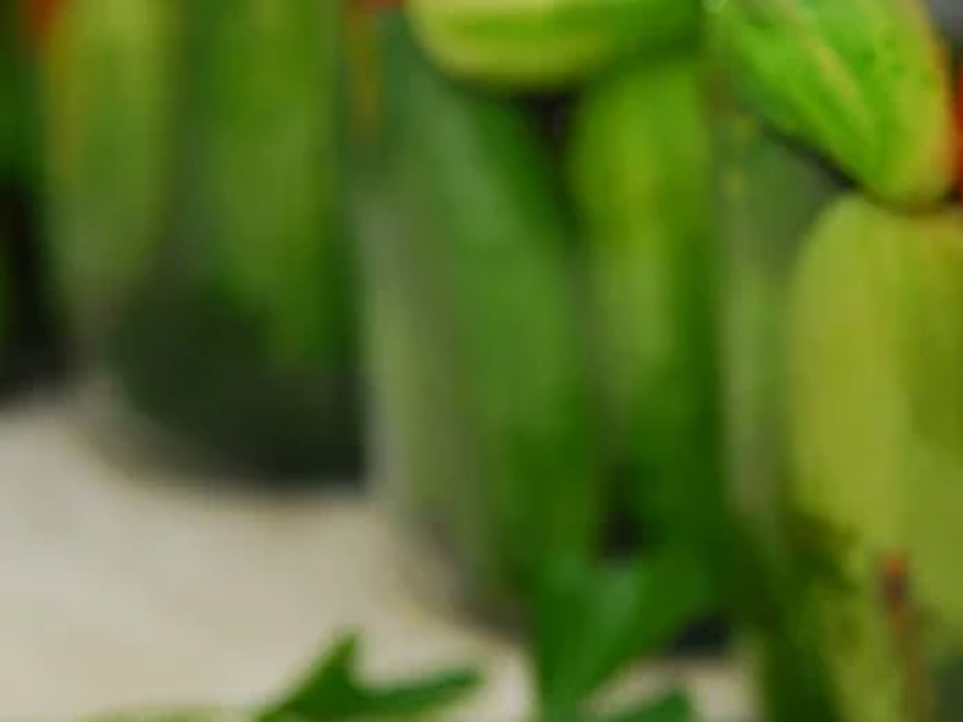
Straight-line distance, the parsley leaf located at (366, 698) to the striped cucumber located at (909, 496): 10 cm.
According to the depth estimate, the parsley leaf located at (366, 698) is 59 cm from the camera.
